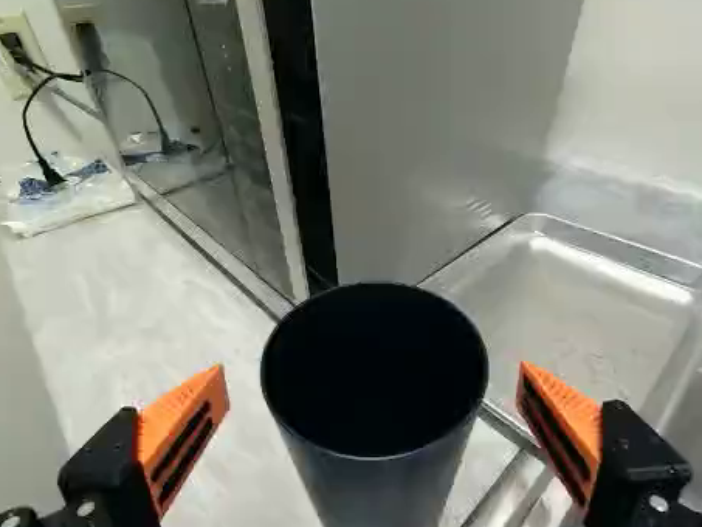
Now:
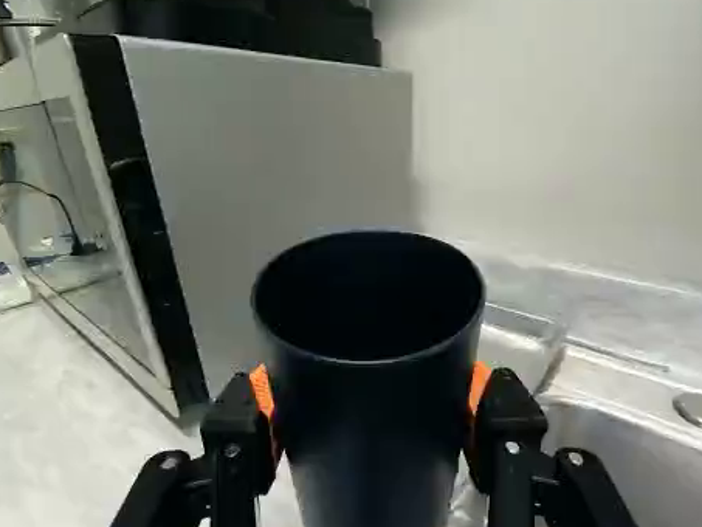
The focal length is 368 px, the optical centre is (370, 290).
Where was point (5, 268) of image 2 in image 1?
[103, 166]
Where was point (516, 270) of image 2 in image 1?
[677, 205]
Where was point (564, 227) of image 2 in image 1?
out of view
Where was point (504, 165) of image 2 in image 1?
[695, 65]
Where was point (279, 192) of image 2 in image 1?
[435, 101]
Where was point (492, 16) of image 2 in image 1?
out of view
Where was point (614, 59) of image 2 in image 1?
out of view
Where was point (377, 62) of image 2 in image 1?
out of view
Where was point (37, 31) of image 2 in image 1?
out of view
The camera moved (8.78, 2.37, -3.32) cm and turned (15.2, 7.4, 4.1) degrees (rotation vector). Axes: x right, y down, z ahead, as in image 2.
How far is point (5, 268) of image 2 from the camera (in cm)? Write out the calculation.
Same point in image 1: (103, 166)
Lens distortion: too large to triangulate
Depth ≈ 63.6 cm
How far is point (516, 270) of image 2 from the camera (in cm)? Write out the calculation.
Same point in image 1: (677, 205)
Lens distortion: small
Corrected for the turn = (677, 205) rotated by (-15.2, -7.4, -4.1) degrees = (594, 290)
Disparity in x = 594 − 516 = 78 px
Pixels from centre = 594 − 370 = 224 px
Depth = (focal length × move right − pixels from centre × move ahead) / disparity = (368 × 8.78 − 224 × (-3.32)) / 78 = (3231.04 − (-743.68)) / 78 = 3974.72 / 78 = 51.0 cm
